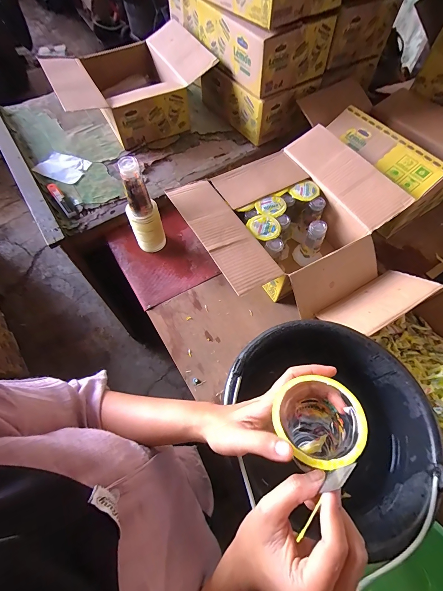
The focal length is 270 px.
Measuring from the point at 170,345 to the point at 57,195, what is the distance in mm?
552

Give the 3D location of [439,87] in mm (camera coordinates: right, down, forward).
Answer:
(642, -612, 800)

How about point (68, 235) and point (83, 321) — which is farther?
point (83, 321)

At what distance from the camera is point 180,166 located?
85.1 cm

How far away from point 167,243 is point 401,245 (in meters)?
0.66

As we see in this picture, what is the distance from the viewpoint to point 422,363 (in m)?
0.57

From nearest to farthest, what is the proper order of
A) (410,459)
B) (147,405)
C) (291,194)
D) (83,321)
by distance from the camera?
(147,405), (410,459), (291,194), (83,321)

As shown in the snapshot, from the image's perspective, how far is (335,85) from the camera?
0.88 meters

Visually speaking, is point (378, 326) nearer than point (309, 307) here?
Yes

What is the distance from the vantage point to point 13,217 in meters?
1.67

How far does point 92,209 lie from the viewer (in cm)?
77.1

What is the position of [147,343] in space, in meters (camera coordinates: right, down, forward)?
(-0.359, 0.231, 1.311)

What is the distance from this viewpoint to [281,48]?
0.70 m

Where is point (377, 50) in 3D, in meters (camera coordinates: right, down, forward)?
(0.505, -0.792, 0.878)

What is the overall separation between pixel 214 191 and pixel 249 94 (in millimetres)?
389

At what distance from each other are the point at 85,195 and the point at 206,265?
42.7cm

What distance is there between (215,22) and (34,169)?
689mm

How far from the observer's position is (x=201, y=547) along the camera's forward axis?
284 mm

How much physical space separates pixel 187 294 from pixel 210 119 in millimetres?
656

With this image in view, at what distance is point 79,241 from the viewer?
73.7cm

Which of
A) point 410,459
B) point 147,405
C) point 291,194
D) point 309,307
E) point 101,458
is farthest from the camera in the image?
point 291,194

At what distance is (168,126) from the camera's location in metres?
0.89

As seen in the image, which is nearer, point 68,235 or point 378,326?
point 378,326
